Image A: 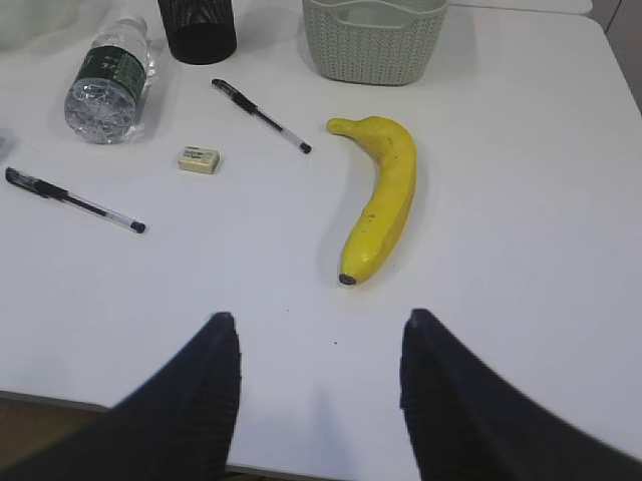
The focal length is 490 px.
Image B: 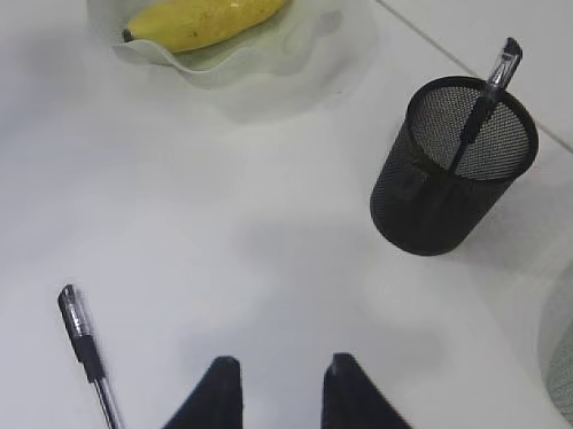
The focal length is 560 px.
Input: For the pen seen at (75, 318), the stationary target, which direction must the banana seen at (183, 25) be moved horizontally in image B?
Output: left
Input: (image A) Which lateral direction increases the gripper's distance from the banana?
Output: left
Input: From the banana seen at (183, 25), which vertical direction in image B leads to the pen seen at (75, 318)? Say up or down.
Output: down
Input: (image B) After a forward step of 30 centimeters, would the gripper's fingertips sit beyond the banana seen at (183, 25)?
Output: No.
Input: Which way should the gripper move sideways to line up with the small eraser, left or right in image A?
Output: left
